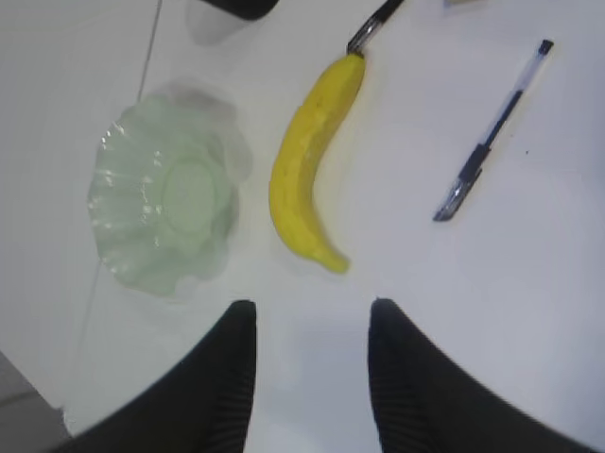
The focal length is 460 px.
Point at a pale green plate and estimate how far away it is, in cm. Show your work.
Location: (109, 189)
Edge pixels: (139, 290), (192, 90)
Size in the image = sqrt((192 - 139)^2 + (290 - 90)^2) = 207 px
Physical size ≈ 23.7 cm
Distance = focal length * physical size / size in the image = 460 * 23.7 / 207 = 52.7 cm
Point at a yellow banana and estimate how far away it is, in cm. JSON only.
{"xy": [307, 160], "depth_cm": 41.6}
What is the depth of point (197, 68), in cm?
54.0
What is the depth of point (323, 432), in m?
0.439
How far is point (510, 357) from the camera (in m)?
0.347
